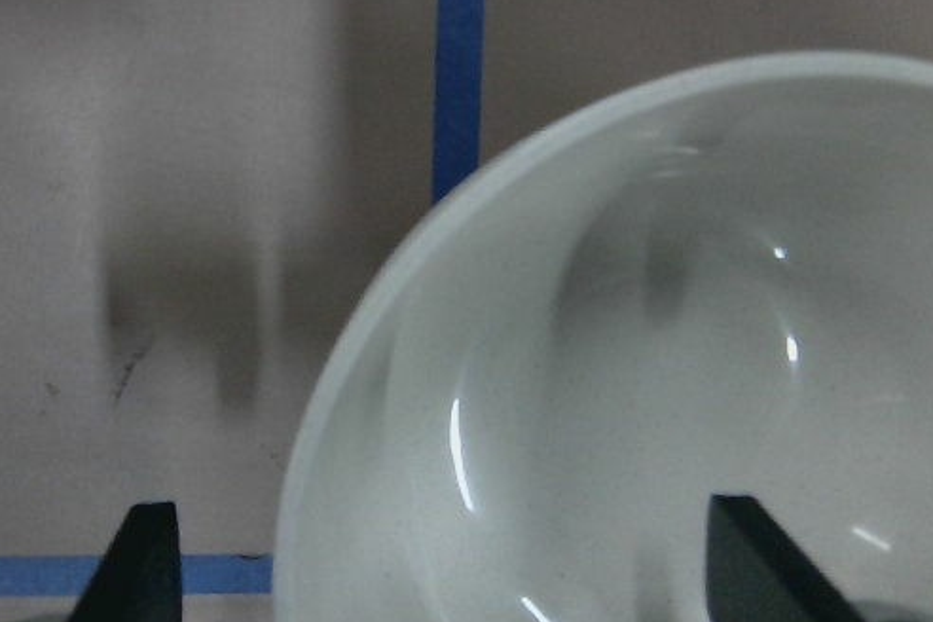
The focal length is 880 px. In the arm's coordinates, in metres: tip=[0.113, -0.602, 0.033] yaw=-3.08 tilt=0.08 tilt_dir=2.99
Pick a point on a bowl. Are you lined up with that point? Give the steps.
Bowl: pixel (698, 294)
Where the gripper would land: (423, 476)
Error right in the picture ≈ 0.065 m
Error up in the picture ≈ 0.031 m
Picture right, in the arm's axes = (cos(yaw), sin(yaw)) = (cos(-3.08), sin(-3.08)) = (-0.998, -0.062)
Picture up, in the arm's axes = (-sin(yaw), cos(yaw)) = (0.062, -0.998)
Move = error right * picture right + error up * picture up = 0.065 * (-0.998, -0.062) + 0.031 * (0.062, -0.998) = (-0.063, -0.035) m
New position = tip + move = (0.113, -0.602) + (-0.063, -0.035) = (0.050, -0.637) m
Distance to move = sqrt((-0.063)^2 + (-0.035)^2) = 0.072 m
Lined up (within 0.02 m)? 0.072 >= 0.02, so no
